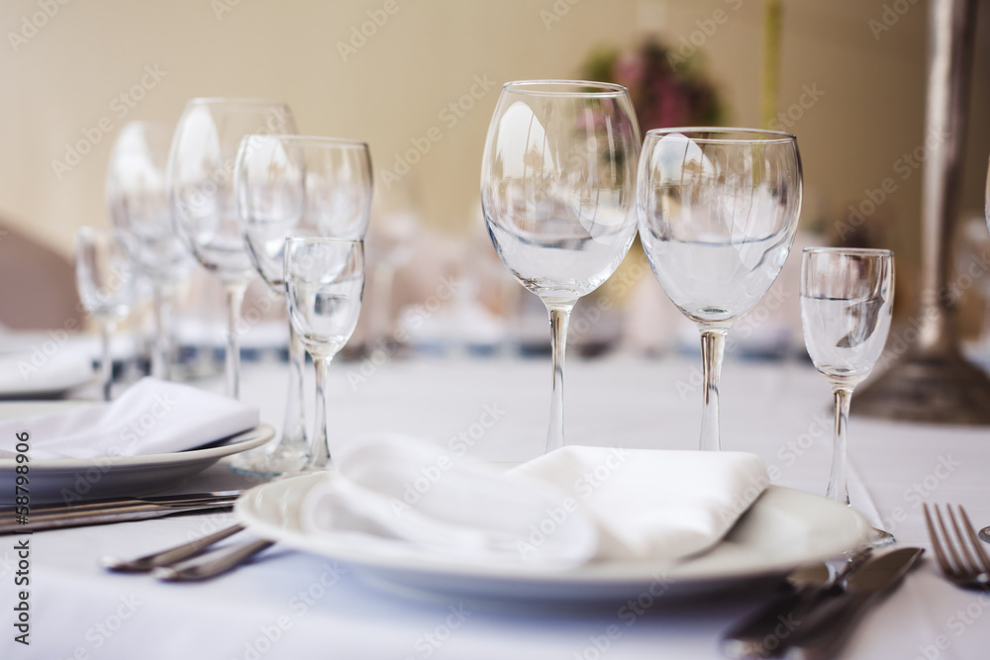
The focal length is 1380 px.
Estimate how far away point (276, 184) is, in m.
0.871
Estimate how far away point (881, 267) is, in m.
0.722
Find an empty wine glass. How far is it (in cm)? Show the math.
Pixel: (561, 196)
Edges: (555, 448), (561, 80)
Apparent size = √((561 - 555)² + (448 - 80)²) = 368 px
Real size ≈ 19.4 cm
Depth = focal length · real size / apparent size = 1380 · 19.4 / 368 = 72.7 cm
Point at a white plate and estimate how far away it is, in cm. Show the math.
Pixel: (720, 567)
Edges: (240, 518), (853, 547)
Apparent size = √((853 - 240)² + (547 - 518)²) = 614 px
Real size ≈ 24.2 cm
Depth = focal length · real size / apparent size = 1380 · 24.2 / 614 = 54.4 cm
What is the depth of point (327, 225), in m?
0.913
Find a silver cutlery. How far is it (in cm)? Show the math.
Pixel: (168, 553)
Edges: (108, 570), (243, 529)
Apparent size = √((243 - 108)² + (570 - 529)²) = 141 px
Real size ≈ 6.2 cm
Depth = focal length · real size / apparent size = 1380 · 6.2 / 141 = 60.7 cm
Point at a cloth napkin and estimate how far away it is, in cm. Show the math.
Pixel: (534, 503)
Edges: (304, 503), (755, 499)
Apparent size = √((755 - 304)² + (503 - 499)²) = 451 px
Real size ≈ 19.0 cm
Depth = focal length · real size / apparent size = 1380 · 19.0 / 451 = 58.1 cm
